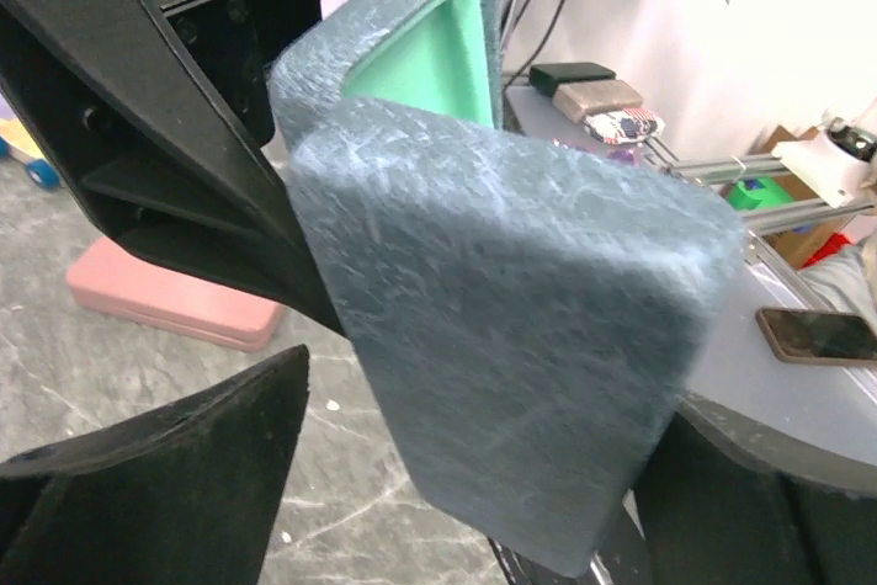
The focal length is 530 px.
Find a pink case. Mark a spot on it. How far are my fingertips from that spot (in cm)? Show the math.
Where the fingertips would meet: at (459, 361), depth ~ 14.9 cm
Pink case: at (122, 286), depth ~ 42.6 cm
Ahead = object depth - fingertip depth = 42.6 - 14.9 = 27.7 cm
Right of the fingertips ~ -28.4 cm
Down from the fingertips ~ -2.8 cm
Distance = sqrt(ahead**2 + right**2 + down**2) = sqrt(27.7**2 + (-28.4)**2 + (-2.8)**2) = 39.8 cm
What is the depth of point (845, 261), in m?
0.891
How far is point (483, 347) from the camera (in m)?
0.085
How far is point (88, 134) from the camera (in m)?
0.120
